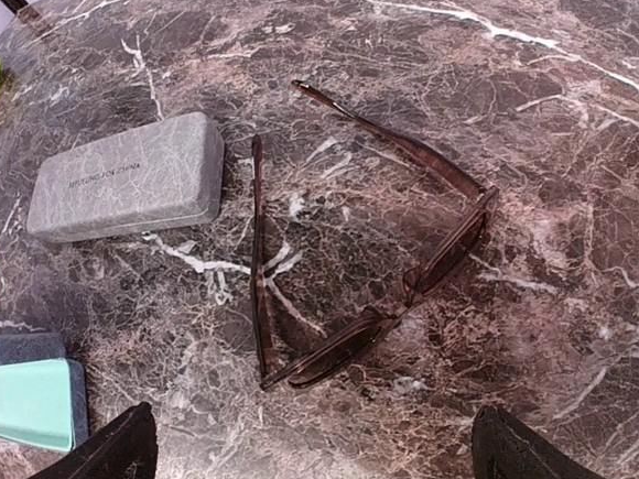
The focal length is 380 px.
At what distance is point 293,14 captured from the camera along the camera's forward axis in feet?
0.934

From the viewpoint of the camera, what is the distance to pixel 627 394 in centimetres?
15.2

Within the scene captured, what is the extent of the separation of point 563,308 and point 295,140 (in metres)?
0.193

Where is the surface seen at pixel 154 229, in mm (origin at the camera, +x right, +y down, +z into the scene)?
(-109, -7, 235)

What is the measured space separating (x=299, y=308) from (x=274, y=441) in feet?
0.247

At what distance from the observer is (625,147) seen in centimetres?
19.5

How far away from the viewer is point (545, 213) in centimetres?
19.5

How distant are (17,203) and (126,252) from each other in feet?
0.573

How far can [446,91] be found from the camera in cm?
23.2

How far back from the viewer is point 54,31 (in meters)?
0.393

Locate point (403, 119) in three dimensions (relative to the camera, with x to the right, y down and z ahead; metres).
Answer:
(0.054, -0.077, 0.231)

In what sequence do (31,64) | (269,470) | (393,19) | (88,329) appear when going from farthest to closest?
(31,64)
(393,19)
(88,329)
(269,470)

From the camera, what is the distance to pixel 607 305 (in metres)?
0.170

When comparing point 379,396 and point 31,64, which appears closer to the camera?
point 379,396

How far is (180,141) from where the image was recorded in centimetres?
21.6

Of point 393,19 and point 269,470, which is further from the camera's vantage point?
point 393,19

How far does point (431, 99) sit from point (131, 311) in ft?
0.796
